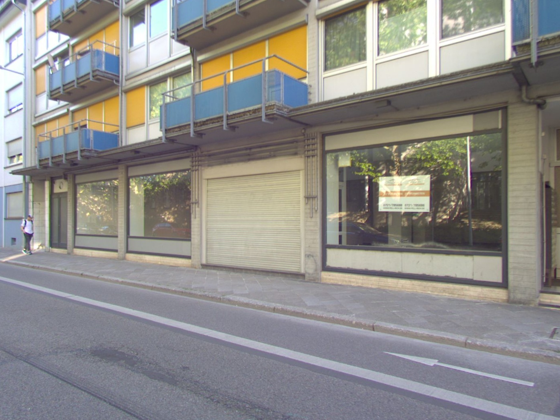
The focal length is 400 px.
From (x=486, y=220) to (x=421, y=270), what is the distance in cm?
1401

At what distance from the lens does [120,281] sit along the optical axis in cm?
1001

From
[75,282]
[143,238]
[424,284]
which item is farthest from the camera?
[143,238]

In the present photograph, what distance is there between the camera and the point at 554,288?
7329 millimetres

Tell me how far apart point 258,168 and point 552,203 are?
6.14m

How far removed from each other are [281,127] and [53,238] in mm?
13398

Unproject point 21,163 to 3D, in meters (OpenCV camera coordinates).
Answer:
(-13.44, -2.37, 19.67)

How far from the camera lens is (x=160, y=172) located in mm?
12901

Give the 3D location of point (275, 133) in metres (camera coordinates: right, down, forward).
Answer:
(-0.12, -1.85, 10.05)

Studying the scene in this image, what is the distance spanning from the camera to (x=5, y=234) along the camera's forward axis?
20.8 m

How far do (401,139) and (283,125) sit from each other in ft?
8.62

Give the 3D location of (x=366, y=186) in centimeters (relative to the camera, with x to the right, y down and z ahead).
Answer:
(408, -109, 1969)

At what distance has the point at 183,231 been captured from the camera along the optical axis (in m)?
21.3

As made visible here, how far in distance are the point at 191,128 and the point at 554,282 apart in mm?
8087

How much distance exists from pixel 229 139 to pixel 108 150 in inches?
206

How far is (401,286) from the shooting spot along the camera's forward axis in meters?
8.31

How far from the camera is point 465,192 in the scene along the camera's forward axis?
20714mm

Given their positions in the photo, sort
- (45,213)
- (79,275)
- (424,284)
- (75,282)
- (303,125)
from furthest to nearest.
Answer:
1. (45,213)
2. (79,275)
3. (75,282)
4. (303,125)
5. (424,284)

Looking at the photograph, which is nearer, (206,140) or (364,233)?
(206,140)

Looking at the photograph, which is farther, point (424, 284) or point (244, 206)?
point (244, 206)

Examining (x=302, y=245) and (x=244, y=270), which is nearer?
(x=302, y=245)

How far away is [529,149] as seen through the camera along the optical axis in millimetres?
7073

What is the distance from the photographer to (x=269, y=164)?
1027 cm
